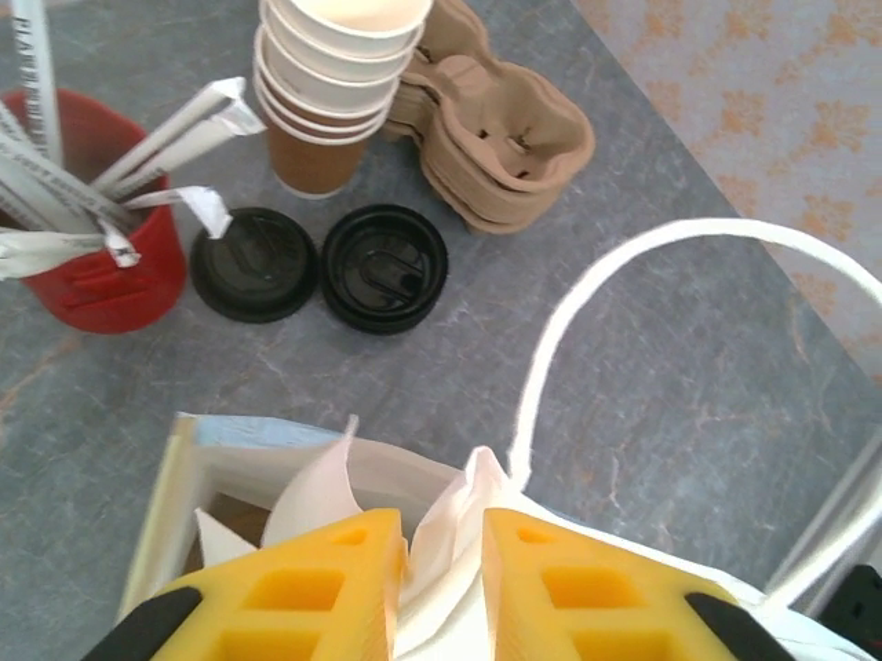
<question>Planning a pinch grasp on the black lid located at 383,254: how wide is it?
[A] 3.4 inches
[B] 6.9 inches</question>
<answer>[A] 3.4 inches</answer>
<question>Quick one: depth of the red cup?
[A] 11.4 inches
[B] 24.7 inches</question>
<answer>[A] 11.4 inches</answer>
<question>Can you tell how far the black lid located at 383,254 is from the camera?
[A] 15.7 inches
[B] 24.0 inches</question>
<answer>[A] 15.7 inches</answer>
